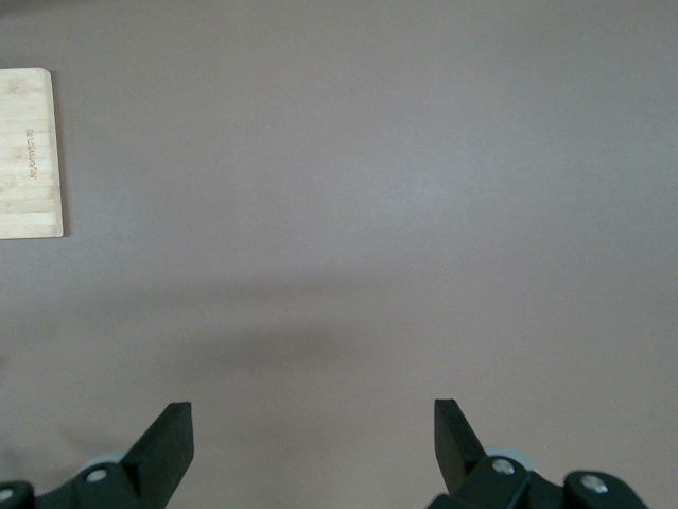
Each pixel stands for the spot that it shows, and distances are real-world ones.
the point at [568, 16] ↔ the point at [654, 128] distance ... 19 centimeters
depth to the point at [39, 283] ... 61 centimeters
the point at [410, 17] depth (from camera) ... 57 centimeters
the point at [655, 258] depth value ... 57 centimeters
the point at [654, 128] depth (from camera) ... 56 centimeters
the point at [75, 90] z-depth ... 59 centimeters
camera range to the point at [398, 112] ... 58 centimeters
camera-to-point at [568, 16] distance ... 56 centimeters
